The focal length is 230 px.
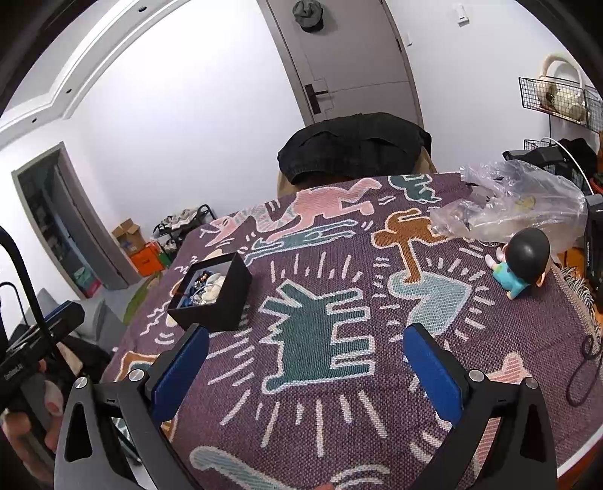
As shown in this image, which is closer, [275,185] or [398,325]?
[398,325]

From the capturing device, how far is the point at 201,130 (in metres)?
1.524

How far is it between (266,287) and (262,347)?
115 mm

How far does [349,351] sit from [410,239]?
0.212 metres

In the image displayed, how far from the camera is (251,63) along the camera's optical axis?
1.198 meters

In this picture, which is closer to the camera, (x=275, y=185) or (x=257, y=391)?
(x=257, y=391)

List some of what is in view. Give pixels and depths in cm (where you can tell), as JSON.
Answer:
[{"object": "crumpled clear plastic bag", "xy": [516, 203]}, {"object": "cloth", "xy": [320, 407], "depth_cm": 19.8}, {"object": "jewelry", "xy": [205, 288], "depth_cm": 35.4}, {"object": "box", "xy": [222, 297], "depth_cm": 30.0}]

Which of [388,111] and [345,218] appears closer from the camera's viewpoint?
[345,218]

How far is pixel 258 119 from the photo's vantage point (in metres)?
1.486

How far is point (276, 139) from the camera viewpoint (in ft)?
5.207

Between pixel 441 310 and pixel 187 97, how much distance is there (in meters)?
2.051

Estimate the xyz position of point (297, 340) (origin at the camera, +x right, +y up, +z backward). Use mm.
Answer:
(-9, -100, -274)

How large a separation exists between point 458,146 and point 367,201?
41.62 inches

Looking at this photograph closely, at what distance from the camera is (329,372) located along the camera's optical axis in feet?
0.746

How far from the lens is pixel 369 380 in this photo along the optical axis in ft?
0.666

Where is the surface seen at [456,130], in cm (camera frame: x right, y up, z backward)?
(86.2, 73.0, -96.0)

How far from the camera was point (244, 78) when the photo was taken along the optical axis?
1.276 meters

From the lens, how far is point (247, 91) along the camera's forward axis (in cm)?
134.5
